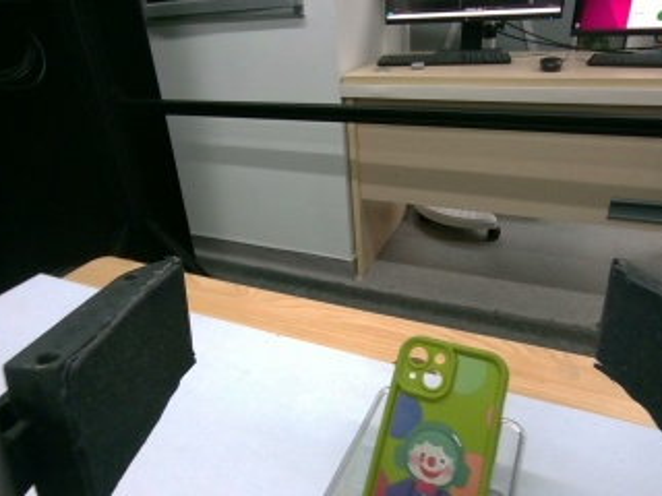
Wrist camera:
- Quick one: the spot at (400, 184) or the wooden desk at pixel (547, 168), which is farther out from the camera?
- the spot at (400, 184)
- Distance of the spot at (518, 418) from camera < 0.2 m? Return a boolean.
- false
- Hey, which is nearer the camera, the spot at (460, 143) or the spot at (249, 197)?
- the spot at (460, 143)
